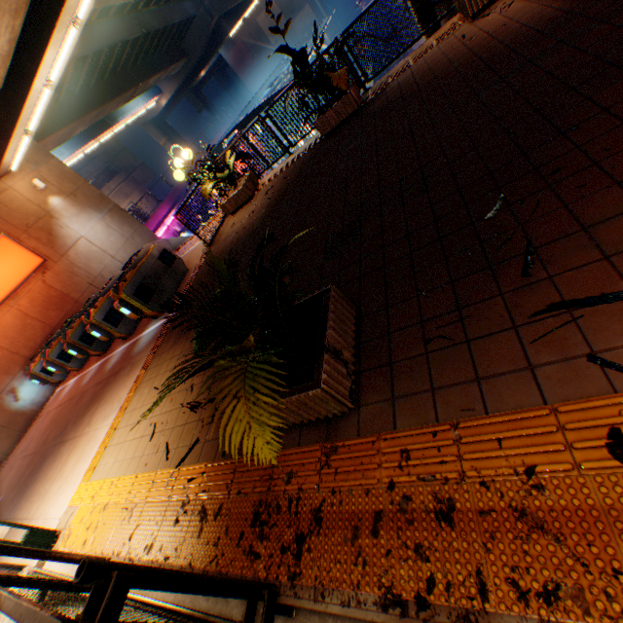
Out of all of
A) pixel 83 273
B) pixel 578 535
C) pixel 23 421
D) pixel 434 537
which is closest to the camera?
pixel 578 535

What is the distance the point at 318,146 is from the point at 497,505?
788 cm

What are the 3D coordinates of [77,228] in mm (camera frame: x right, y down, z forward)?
(-11021, -3918, 14664)

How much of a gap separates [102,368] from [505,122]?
1040 cm

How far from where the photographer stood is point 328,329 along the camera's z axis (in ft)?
8.02

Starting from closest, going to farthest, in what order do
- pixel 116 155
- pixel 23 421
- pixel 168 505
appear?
pixel 168 505 < pixel 23 421 < pixel 116 155

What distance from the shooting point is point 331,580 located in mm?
1801

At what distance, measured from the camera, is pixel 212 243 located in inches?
336

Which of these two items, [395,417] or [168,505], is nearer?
[395,417]

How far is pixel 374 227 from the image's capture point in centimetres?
376

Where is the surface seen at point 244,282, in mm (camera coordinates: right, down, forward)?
(-1177, -507, 5500)

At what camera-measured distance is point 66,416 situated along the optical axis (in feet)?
27.5

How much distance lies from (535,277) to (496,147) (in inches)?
71.2

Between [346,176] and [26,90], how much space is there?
11797 millimetres

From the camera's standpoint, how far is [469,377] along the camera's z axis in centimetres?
197

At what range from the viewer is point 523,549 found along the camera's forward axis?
1.37 meters

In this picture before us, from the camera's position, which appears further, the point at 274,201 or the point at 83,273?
the point at 83,273

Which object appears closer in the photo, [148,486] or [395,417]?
[395,417]

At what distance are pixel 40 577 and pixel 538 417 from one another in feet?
14.6

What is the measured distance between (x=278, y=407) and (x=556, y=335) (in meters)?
1.88

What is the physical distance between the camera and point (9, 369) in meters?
11.1

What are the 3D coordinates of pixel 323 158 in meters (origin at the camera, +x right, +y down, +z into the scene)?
(0.26, -3.33, 6.76)

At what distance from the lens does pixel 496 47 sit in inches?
174
